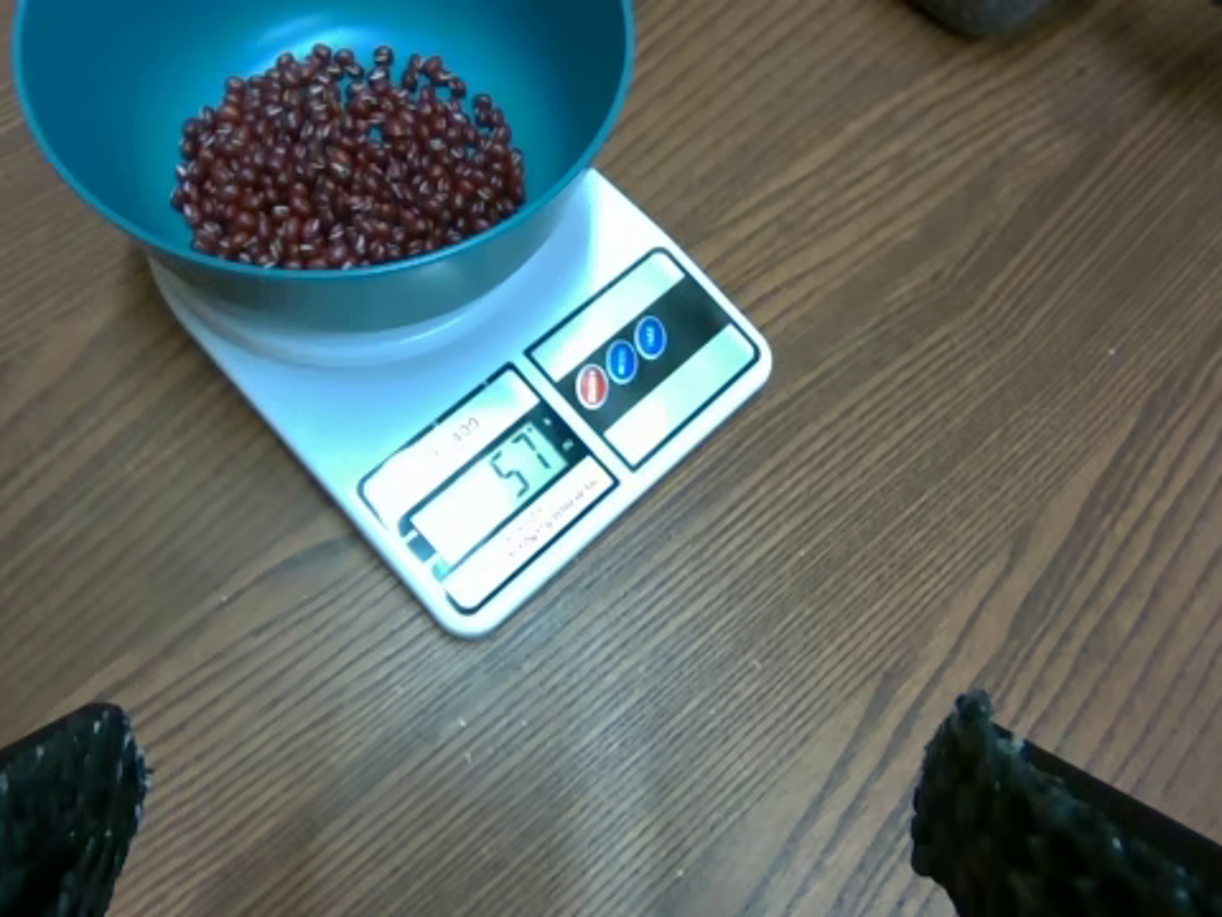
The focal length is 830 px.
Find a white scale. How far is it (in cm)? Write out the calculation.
Pixel: (487, 424)
Opposite edges: (305, 462), (618, 194)
Apparent size = sqrt((618 - 305)**2 + (462 - 194)**2) = 412 px
Actual size ~ 14.9 cm
Depth = focal length * actual size / apparent size = 830 * 14.9 / 412 = 30.0 cm
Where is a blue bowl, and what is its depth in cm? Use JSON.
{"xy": [126, 62], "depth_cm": 25.7}
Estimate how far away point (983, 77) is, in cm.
37.0
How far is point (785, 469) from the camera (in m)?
0.298
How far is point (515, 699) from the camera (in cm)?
26.4
